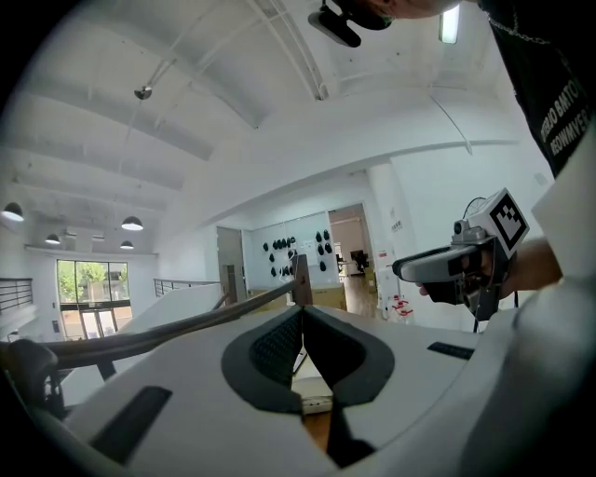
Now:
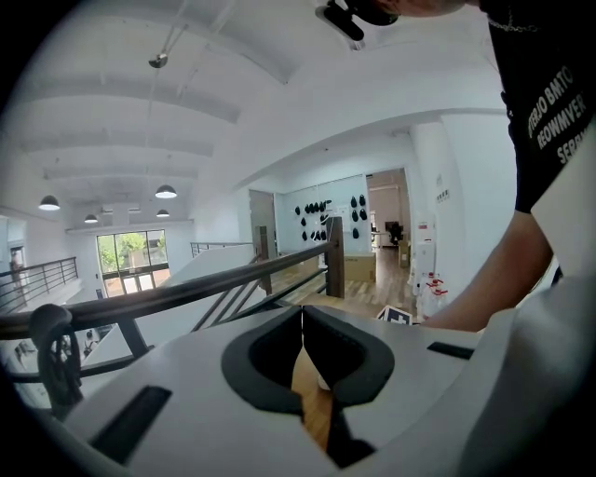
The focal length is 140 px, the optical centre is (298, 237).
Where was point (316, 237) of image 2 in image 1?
[284, 272]
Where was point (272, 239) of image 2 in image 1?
[240, 277]
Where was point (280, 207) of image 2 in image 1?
[248, 244]
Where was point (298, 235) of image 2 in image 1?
[267, 271]
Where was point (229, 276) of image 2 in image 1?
[200, 321]
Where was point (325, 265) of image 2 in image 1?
[293, 303]
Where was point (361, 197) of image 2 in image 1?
[325, 232]
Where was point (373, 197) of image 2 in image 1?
[337, 229]
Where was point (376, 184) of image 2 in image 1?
[340, 218]
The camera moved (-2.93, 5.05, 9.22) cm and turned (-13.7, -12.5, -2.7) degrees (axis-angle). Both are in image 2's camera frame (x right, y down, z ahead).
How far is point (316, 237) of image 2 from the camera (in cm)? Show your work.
Match in image 1: (284, 272)
Lens distortion: small
Without the rotation = (284, 272) rotated by (13.7, 12.5, 2.7) degrees = (314, 238)
Parallax in x = 314 − 316 = -2 px, too small to triangulate
Depth by eye ≈ 370.4 cm
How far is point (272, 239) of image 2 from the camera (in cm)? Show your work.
Match in image 1: (240, 277)
Lens distortion: small
Without the rotation = (240, 277) rotated by (13.7, 12.5, 2.7) degrees = (274, 239)
Parallax in x = 274 − 272 = 2 px, too small to triangulate
Depth by eye ≈ 397.8 cm
